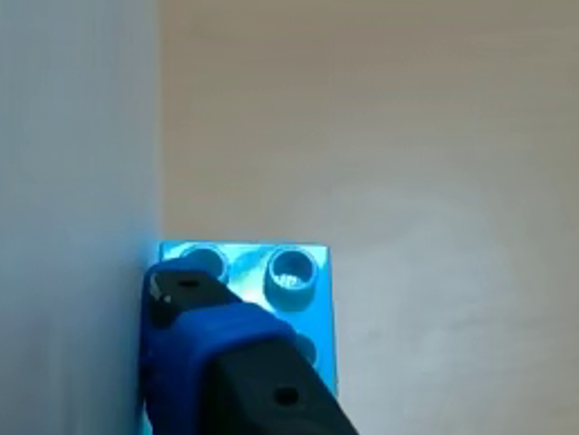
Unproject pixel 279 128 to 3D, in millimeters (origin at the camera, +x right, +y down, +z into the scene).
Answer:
(-4, -30, 300)

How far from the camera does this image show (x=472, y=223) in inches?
11.22

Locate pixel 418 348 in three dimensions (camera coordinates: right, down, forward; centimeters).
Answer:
(3.7, 3.8, 25.9)

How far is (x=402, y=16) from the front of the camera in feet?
1.094

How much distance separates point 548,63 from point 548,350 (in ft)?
0.374

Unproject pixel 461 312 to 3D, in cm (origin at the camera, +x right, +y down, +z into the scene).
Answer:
(5.0, 2.9, 26.7)

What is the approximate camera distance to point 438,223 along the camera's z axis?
0.284 meters

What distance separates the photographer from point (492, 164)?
0.298 metres

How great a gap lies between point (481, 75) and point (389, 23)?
0.127 feet

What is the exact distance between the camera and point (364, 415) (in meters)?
0.246

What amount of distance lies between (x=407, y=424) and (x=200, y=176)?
0.103 metres

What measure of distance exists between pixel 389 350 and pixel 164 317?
15.0cm

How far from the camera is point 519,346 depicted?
26.2 centimetres

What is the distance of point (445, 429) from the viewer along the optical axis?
245 mm

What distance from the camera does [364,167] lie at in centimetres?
29.4

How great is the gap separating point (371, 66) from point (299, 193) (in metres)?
0.062

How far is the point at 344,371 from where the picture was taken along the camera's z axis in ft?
0.831
